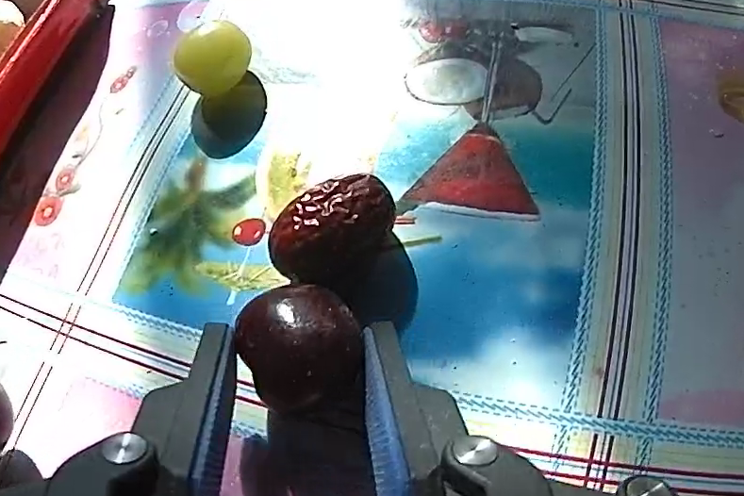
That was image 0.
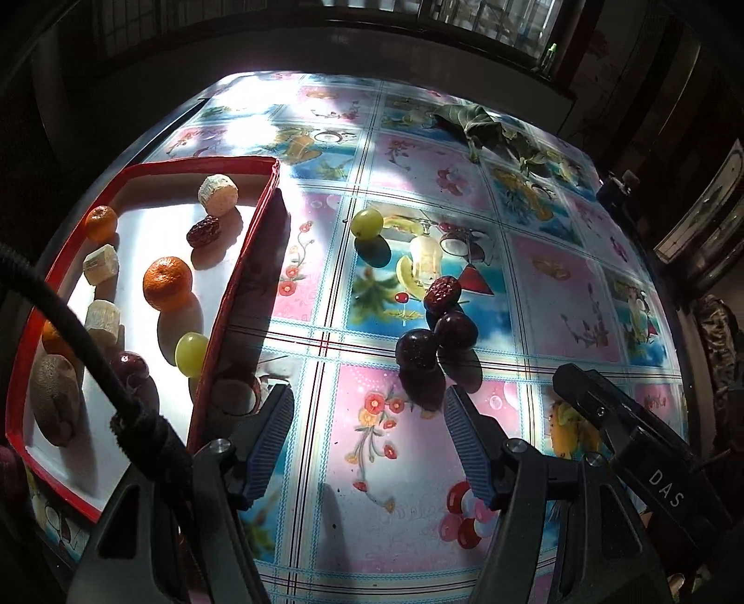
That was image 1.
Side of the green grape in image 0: left.
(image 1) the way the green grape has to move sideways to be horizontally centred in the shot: right.
